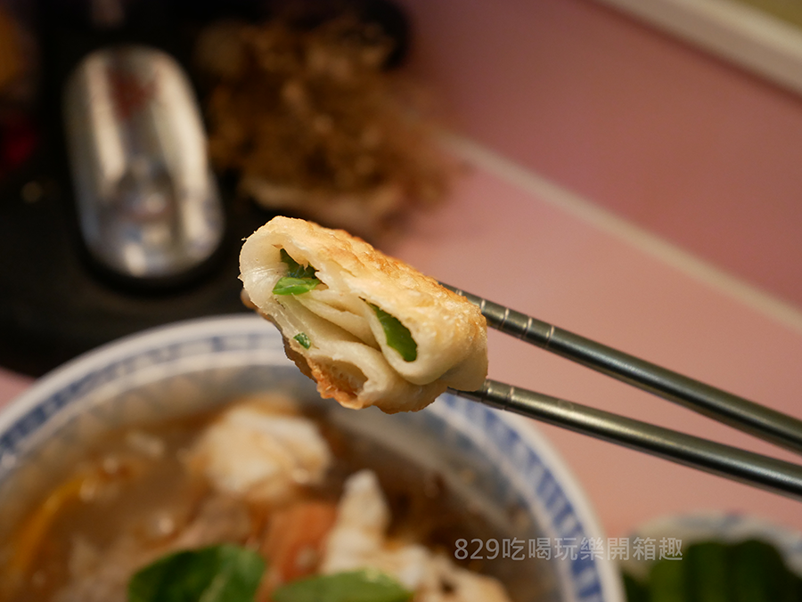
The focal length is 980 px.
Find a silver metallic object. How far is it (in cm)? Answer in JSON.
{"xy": [140, 164], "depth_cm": 35.4}
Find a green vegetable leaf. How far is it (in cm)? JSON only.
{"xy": [396, 335], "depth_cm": 19.0}
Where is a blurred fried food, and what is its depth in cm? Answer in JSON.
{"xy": [319, 123], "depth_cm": 37.9}
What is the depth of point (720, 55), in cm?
33.9
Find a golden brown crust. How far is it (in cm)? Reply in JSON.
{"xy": [356, 301], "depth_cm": 18.7}
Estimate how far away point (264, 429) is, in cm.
31.3
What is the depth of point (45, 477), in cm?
28.6
